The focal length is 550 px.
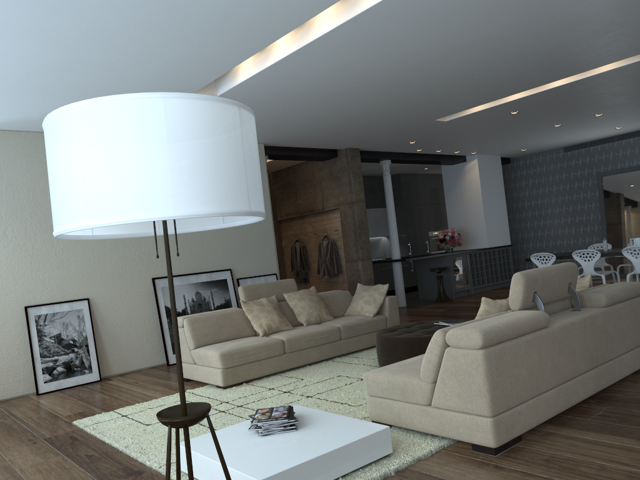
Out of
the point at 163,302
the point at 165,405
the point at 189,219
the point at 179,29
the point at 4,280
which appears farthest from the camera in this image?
the point at 163,302

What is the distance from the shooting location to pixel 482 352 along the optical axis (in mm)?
3049

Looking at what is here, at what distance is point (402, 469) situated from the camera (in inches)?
118

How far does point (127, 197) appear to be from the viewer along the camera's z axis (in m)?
1.57

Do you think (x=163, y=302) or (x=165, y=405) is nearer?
(x=165, y=405)

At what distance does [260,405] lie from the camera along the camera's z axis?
14.9 feet

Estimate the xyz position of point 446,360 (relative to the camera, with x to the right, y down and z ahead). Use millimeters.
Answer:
(738, 702, 3232)

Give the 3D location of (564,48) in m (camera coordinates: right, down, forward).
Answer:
(2.46, -1.93, 5.58)

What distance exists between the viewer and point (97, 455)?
3.82 meters

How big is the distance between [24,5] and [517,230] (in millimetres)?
12118

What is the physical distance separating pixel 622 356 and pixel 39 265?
5955mm

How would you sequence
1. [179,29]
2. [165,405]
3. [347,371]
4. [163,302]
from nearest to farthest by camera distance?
1. [179,29]
2. [165,405]
3. [347,371]
4. [163,302]

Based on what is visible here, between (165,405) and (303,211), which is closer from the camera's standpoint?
(165,405)

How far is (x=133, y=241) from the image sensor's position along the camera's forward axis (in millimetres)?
7108

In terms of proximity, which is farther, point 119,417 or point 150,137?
point 119,417

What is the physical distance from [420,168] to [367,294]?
7.17 metres

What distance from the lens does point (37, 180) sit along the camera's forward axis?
6.45m

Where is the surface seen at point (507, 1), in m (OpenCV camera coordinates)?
(1.45, -1.85, 4.30)

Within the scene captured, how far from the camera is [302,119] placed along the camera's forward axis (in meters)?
7.32

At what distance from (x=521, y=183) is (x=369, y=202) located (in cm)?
369

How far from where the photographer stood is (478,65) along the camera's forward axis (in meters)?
5.82

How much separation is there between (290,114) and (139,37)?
294cm

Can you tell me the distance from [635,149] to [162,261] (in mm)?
9731
